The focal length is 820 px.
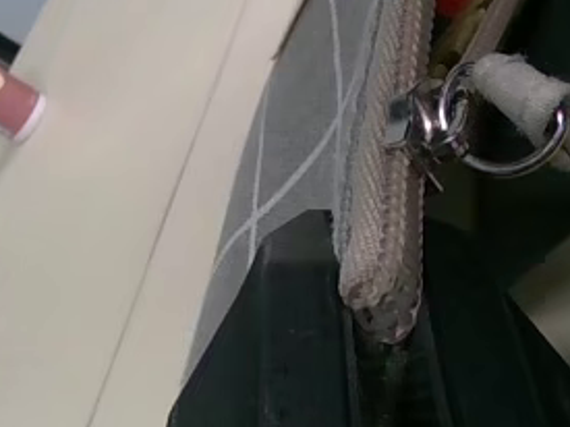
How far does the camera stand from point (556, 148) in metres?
0.076

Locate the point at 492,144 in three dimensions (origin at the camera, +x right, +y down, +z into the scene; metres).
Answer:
(0.021, -0.007, 0.084)

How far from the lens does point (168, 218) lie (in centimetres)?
31.8

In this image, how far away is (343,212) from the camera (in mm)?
79

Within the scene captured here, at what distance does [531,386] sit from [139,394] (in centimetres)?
21.7

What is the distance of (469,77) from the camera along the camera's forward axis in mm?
81

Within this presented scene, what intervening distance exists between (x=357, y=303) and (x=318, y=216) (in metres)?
0.015

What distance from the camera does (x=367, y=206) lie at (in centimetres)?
7.5

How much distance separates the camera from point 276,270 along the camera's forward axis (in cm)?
7.5

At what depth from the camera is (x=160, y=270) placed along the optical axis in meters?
0.301

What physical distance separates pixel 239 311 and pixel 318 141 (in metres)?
0.046

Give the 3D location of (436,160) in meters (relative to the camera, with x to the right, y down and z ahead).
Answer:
(0.014, -0.005, 0.077)

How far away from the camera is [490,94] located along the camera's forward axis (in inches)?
3.15

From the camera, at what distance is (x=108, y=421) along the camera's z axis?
0.275 metres

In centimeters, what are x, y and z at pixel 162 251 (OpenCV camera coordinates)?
(-4.6, 1.4, 30.6)

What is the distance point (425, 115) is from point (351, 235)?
13 mm
